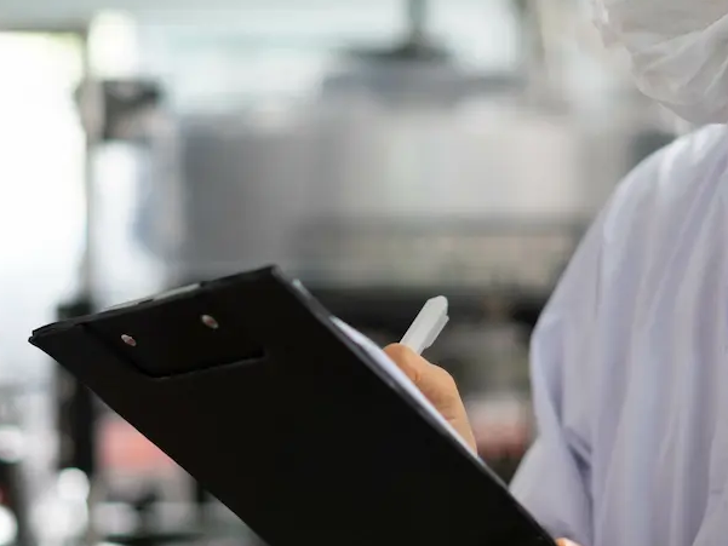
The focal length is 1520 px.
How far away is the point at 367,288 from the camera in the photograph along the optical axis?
288 centimetres

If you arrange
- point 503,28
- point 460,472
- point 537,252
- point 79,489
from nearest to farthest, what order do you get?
point 460,472, point 79,489, point 537,252, point 503,28

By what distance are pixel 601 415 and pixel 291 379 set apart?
0.41 m

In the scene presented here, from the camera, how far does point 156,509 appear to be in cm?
318

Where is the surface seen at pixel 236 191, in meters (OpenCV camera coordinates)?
(-0.26, -0.17, 3.10)

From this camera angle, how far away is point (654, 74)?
96 cm

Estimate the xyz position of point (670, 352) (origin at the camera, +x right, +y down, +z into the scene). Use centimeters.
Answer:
(20, 5, 102)

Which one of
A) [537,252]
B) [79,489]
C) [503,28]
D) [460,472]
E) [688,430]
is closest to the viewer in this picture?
[460,472]

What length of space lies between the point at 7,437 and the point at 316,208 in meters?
0.93

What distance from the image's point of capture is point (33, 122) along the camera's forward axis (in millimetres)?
3468

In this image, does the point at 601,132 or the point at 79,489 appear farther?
the point at 601,132

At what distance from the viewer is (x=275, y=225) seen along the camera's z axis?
122 inches

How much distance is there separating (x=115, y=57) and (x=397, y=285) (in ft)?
6.01

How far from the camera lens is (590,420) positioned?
1094 millimetres

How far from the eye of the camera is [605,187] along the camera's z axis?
9.86ft

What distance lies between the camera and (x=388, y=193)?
10.1 feet

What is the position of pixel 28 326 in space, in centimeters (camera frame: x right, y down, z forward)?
(-82, 13, 369)

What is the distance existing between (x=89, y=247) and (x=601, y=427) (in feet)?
3.70

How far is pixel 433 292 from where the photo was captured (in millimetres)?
2878

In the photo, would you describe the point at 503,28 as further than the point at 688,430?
Yes

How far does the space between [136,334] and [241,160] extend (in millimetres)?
2362

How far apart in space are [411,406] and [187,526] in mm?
2553

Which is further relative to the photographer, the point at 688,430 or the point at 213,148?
the point at 213,148
